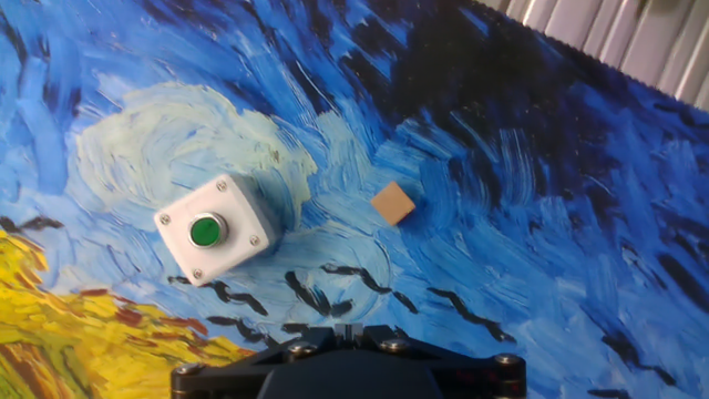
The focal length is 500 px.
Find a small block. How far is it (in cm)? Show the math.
Pixel: (392, 204)
Opposite edges: (381, 190), (404, 217)
Span in pixels = √((404 − 381)² + (217 − 190)²) = 35 px
Real span ≈ 3.1 cm
Distance from the camera = focal length × real span / span in pixels = 500 × 3.1 / 35 = 44.3 cm
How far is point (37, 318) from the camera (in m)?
0.479
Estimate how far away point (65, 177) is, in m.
0.477
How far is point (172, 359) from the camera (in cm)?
47.8
